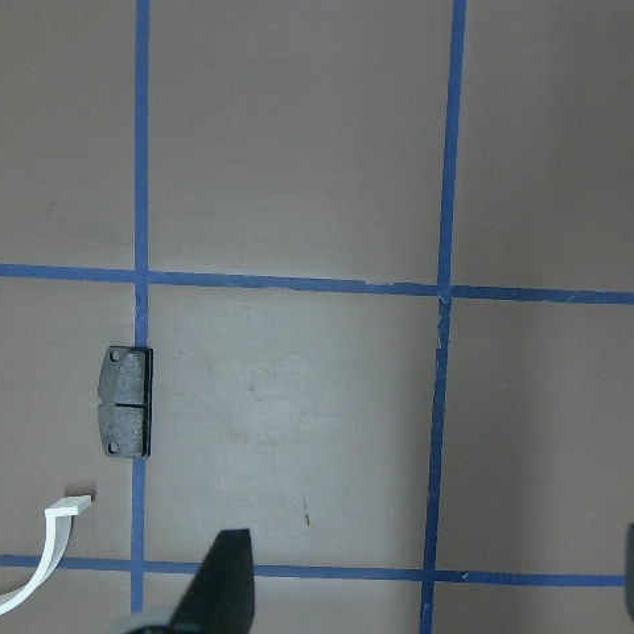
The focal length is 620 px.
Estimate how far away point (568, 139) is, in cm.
48.0
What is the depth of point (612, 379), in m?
0.514
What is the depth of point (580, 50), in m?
0.469
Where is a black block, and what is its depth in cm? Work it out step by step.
Position in the image: (127, 402)
Opposite edges: (125, 346), (125, 457)
Span in the image = 457 - 346 = 111 px
Physical span: about 9.0 cm
Depth = focal length * physical span / span in the image = 620 * 9.0 / 111 = 50.3 cm
